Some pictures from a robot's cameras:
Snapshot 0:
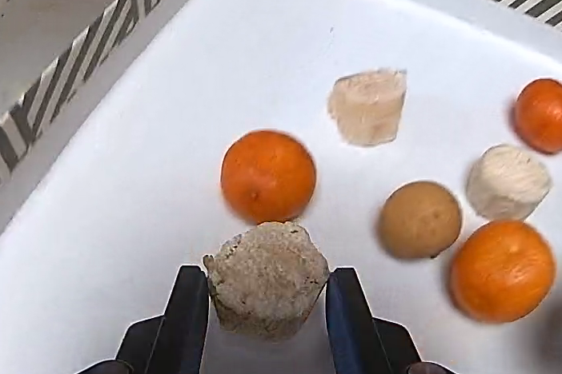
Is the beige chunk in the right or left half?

right

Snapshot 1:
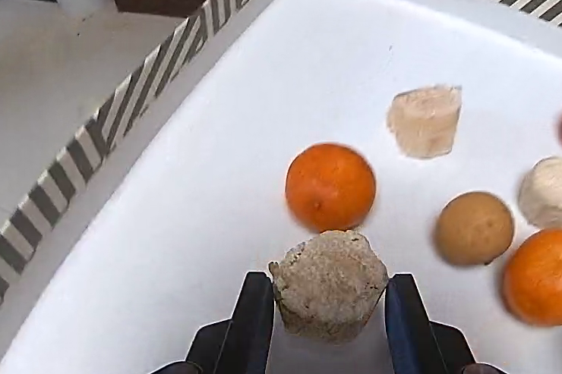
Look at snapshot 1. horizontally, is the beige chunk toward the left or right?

right

